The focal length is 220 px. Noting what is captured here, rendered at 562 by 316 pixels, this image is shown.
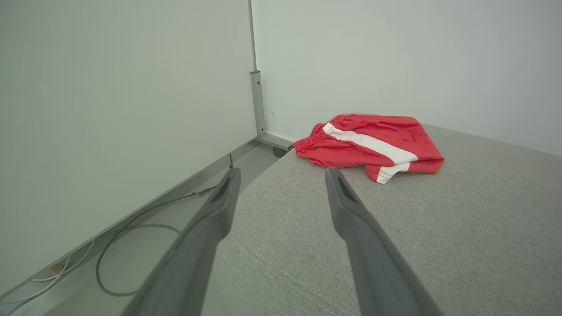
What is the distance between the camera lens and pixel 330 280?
0.750ft

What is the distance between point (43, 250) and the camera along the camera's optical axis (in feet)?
1.575

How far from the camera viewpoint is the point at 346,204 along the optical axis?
82 millimetres

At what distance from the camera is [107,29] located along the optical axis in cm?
47.0

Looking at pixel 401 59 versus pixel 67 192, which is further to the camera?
pixel 401 59

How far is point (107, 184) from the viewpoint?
1.862 ft

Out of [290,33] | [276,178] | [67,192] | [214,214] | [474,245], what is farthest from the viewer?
[290,33]

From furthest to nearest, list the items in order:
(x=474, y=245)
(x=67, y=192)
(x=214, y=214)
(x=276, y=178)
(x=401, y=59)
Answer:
(x=401, y=59) > (x=67, y=192) > (x=276, y=178) > (x=474, y=245) > (x=214, y=214)

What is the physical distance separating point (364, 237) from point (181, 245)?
0.192 feet

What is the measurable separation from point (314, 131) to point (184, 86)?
1.520 feet

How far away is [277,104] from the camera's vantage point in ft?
3.087

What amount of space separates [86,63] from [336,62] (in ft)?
2.223

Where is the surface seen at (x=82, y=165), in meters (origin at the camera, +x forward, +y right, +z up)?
(0.511, -0.476, -0.034)

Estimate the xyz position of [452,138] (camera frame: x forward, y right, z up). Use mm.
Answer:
(407, 339, 25)

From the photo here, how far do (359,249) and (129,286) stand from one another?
65.6 centimetres

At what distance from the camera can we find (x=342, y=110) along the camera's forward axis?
78.1 cm

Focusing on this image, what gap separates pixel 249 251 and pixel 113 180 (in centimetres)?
51.2

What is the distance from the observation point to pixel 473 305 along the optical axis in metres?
0.186

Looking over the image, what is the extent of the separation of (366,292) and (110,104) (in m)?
0.654

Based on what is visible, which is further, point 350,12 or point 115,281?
point 350,12

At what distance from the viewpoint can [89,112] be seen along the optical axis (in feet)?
1.611

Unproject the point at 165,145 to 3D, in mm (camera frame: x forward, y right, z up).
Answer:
(674, -352, 20)
